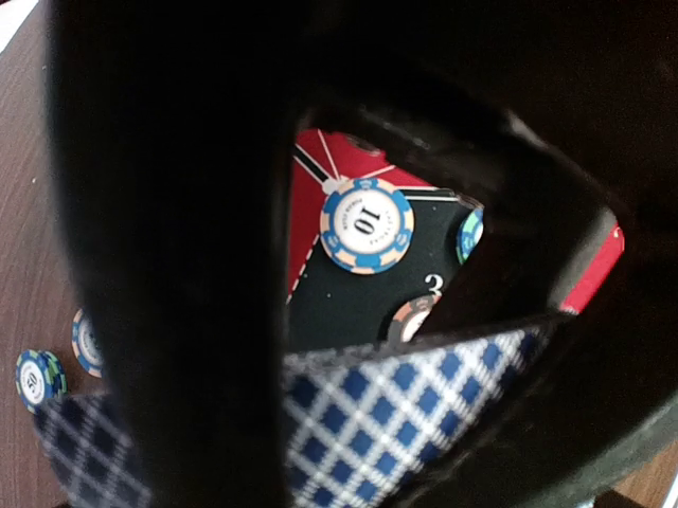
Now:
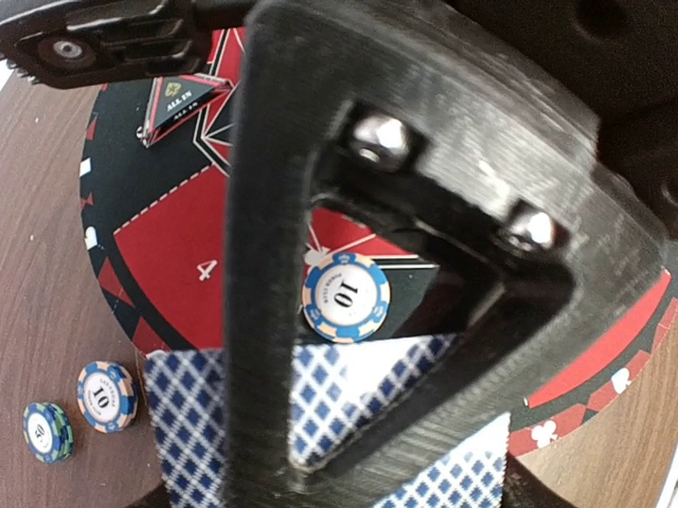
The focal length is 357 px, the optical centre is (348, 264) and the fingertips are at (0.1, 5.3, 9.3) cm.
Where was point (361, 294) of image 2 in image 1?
[384, 221]
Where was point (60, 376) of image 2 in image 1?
[56, 321]
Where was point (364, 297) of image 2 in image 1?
[387, 224]
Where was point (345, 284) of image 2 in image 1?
[366, 210]
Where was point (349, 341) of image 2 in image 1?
[368, 272]
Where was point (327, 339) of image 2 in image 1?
[346, 269]
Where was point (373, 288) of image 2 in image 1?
[396, 215]
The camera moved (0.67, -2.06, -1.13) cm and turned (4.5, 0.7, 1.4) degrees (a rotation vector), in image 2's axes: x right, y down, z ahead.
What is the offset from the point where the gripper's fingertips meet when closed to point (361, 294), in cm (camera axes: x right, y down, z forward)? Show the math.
Same point in image 1: (384, 221)
Lens distortion: small
Corrected for the turn = (384, 221) rotated by (-4.5, -0.7, -1.4) degrees = (379, 248)
Parallax in y = 248 − 294 = -46 px
Pixels from centre = 248 − 264 = -16 px
Depth = (focal length × move down − pixels from centre × move ahead) / parallax = (357 × (-2.06) − (-16) × (-1.13)) / (-46) = (-735.42 − 18.08) / (-46) = -753.5 / (-46) = 16.4 cm
Right of the camera = (x − centre x) × depth / focal length = (361 − 348) × 16.4 / 357 = 0.6 cm
Down from the camera = (y − centre y) × depth / focal length = (294 − 264) × 16.4 / 357 = 1.4 cm
From the fingertips = (right, down, depth) − fingertips = (0.6, 1.4, 16.4) − (0.1, 5.3, 9.3) = (0.5, -3.9, 7.1) cm
Would closing now pinch that exact spot? no
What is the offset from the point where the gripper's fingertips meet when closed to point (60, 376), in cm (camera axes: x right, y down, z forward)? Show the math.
Same point in image 1: (56, 321)
Lens distortion: too large to triangulate
Estimated depth ≈ 17.3 cm
Right of the camera ≈ -18.8 cm
Down from the camera ≈ 7.3 cm
From the fingertips = (right, down, depth) − fingertips = (-18.8, 7.3, 17.3) − (0.1, 5.3, 9.3) = (-18.9, 2.0, 8.0) cm
Would closing now pinch that exact spot? no
